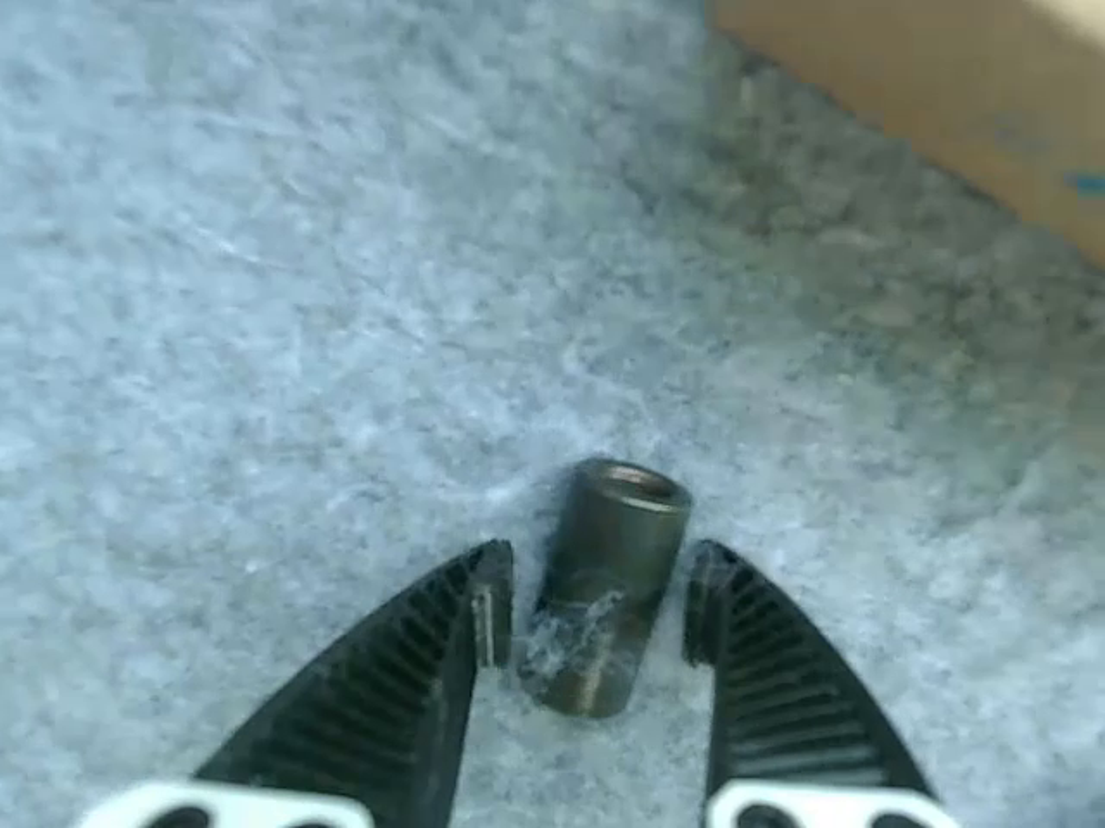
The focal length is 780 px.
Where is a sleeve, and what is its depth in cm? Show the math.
Location: (608, 549)
Endpoints: (564, 713), (637, 467)
Span in pixels = √((637 − 564)² + (713 − 467)²) = 257 px
True span ≈ 3.7 cm
Distance from the camera = focal length × true span ÷ span in pixels = 780 × 3.7 ÷ 257 = 11.2 cm
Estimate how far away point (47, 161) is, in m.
0.115
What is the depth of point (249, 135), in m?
0.113
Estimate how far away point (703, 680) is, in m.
0.126
